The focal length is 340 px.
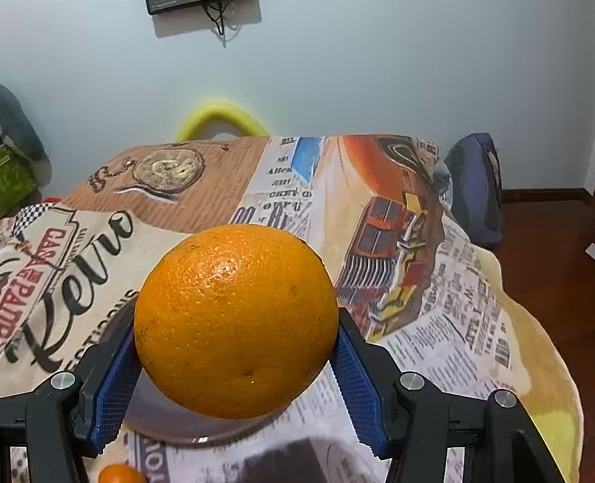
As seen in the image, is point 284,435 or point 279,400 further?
point 284,435

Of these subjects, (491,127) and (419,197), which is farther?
(491,127)

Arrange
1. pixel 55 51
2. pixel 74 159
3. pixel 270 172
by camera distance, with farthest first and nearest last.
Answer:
pixel 74 159 → pixel 55 51 → pixel 270 172

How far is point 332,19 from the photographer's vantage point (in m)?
1.067

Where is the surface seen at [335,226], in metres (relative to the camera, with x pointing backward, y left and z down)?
(-0.433, -0.049, -0.019)

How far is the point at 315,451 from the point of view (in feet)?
0.741

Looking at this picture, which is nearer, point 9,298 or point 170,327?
point 170,327

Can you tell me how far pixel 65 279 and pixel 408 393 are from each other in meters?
0.418

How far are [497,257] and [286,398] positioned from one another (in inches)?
58.25

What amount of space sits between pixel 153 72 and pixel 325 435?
1349mm

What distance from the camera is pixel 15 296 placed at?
32.4 centimetres

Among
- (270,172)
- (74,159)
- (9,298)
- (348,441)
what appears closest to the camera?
(348,441)

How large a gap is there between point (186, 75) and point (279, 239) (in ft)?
4.288

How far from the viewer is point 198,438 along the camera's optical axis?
0.214m

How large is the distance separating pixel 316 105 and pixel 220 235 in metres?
1.288

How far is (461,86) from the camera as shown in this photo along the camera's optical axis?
4.003ft

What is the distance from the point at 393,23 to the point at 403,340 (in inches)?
48.39

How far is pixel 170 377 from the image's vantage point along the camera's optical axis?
0.086 meters

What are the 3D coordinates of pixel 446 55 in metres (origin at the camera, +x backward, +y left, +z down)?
(-1.144, -0.643, -0.731)

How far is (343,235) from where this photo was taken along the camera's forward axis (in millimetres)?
422

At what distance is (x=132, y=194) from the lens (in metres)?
0.496

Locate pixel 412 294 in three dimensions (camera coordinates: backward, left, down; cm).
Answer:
(-34.5, -12.3, 5.5)

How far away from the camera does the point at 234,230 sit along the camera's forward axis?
0.328 ft
